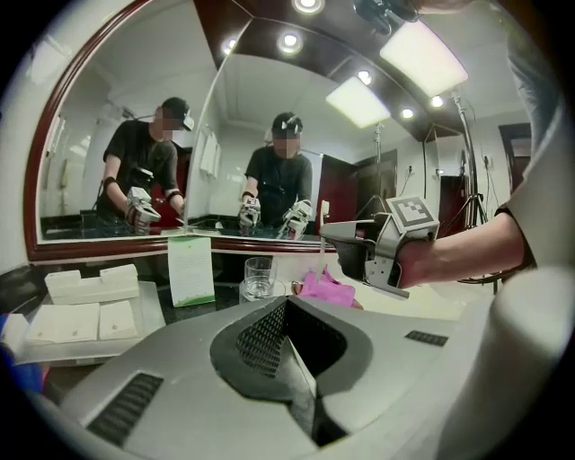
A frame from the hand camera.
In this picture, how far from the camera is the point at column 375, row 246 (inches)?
It's about 7.1 in away.
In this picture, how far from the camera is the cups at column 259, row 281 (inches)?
It's about 11.2 in away.
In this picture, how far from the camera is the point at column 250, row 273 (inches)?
It's about 11.0 in away.
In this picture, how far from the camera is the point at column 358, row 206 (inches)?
It's about 80.0 in away.
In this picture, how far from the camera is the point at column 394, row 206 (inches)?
It's about 6.7 in away.
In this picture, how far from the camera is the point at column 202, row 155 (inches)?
It's about 39.0 in away.
